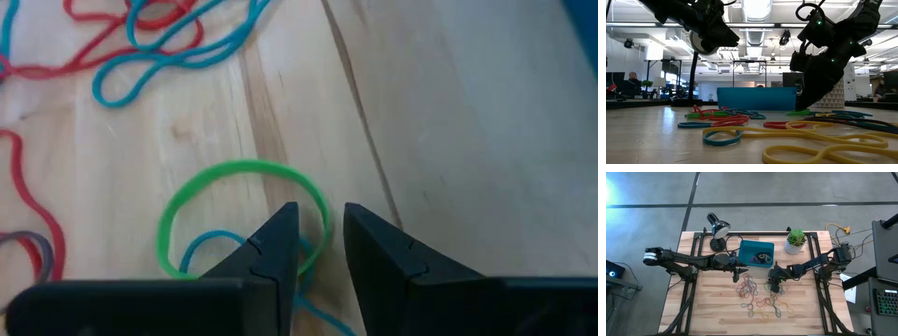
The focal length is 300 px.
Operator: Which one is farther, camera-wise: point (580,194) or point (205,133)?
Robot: point (205,133)
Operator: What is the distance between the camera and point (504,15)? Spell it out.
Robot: twelve centimetres
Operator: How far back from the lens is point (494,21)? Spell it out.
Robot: twelve centimetres
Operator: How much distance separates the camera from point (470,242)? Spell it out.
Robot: ten centimetres
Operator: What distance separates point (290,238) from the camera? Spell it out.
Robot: eight centimetres
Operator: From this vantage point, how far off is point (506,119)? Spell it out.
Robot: eleven centimetres
